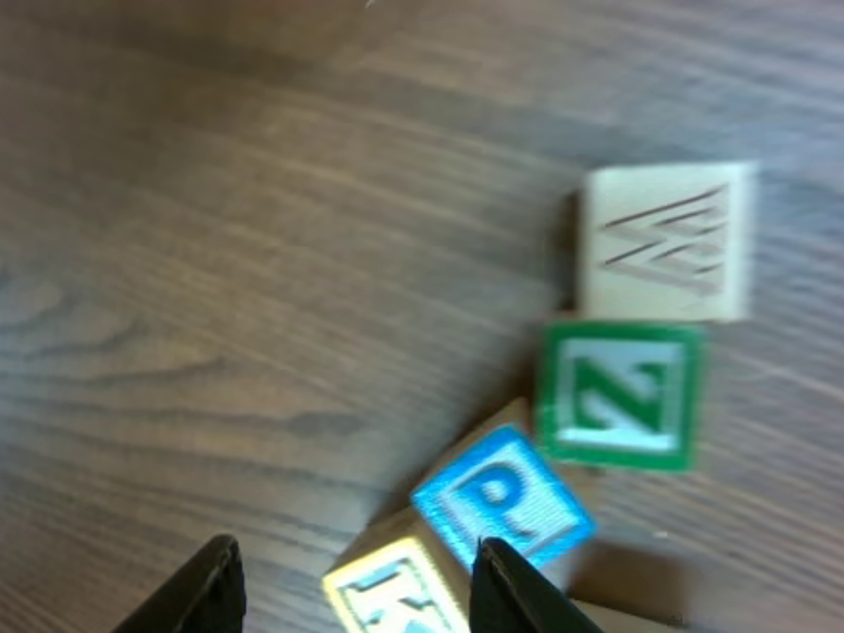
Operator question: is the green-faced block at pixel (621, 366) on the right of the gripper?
Yes
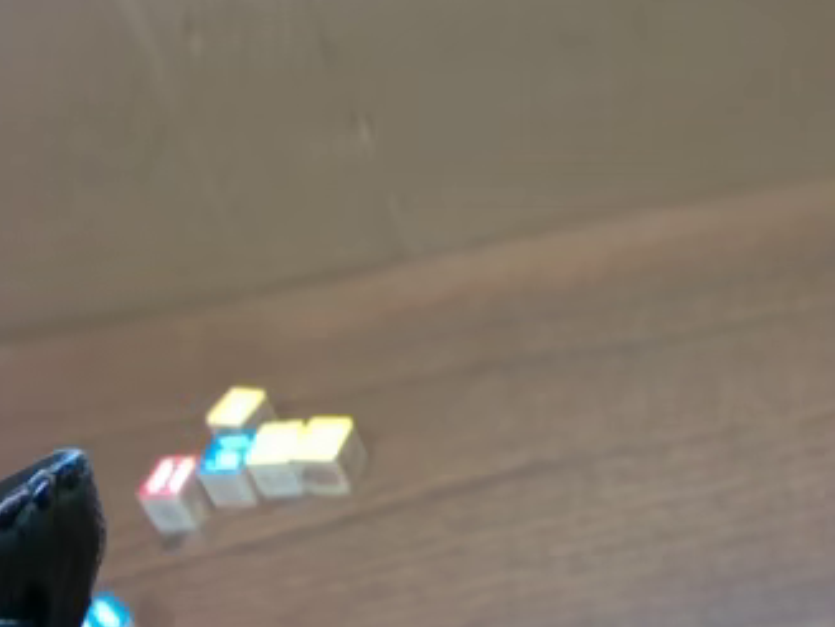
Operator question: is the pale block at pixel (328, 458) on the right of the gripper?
No
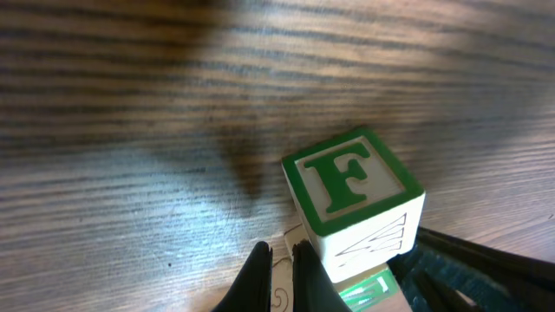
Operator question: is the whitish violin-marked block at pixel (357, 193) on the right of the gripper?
Yes
